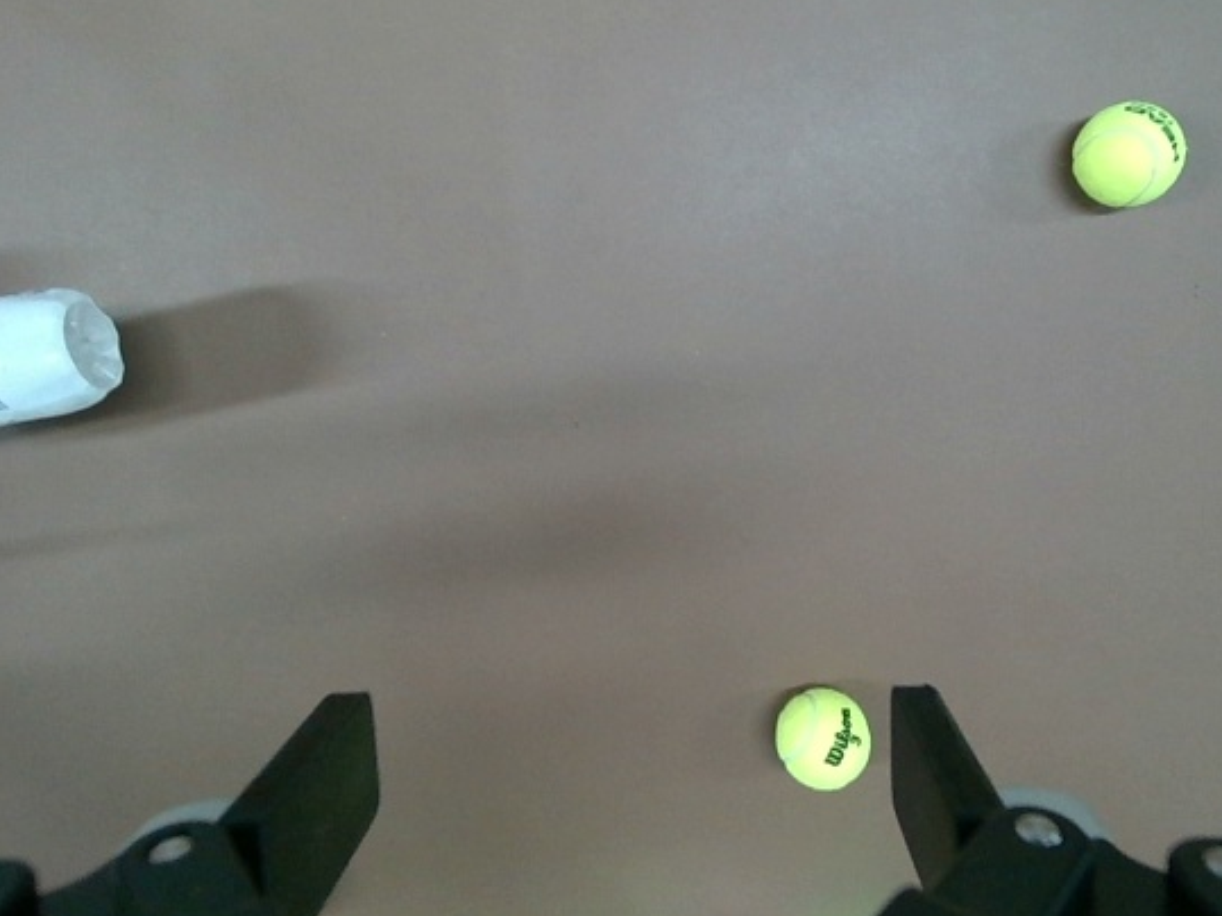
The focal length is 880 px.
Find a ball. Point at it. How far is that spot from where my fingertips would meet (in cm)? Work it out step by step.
Where the fingertips would meet: pixel (634, 701), depth ≈ 16.4 cm
Ball: pixel (1127, 157), depth ≈ 54.2 cm
Ahead = object depth − fingertip depth = 54.2 − 16.4 = 37.8 cm
Right of the fingertips ≈ 28.1 cm
Down from the fingertips ≈ -20.0 cm
Distance = √(ahead² + right² + down²) = √(37.8² + 28.1² + (-20.0)²) = 51.2 cm
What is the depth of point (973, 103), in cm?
59.4
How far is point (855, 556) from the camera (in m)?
0.65
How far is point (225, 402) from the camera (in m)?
0.64
